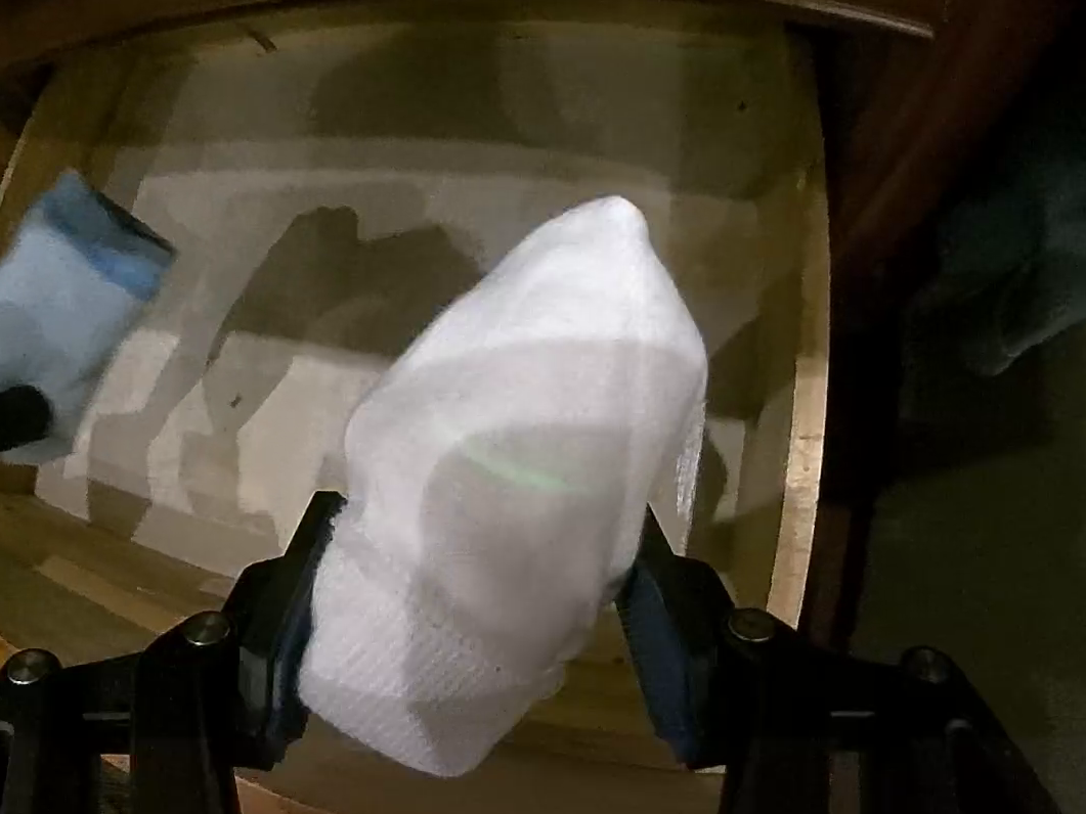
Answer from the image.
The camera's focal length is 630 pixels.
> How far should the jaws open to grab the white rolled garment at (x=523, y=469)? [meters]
0.051 metres
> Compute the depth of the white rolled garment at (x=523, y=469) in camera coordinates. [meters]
0.089 metres
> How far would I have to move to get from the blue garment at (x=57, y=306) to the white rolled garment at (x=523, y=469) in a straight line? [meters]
0.166 metres
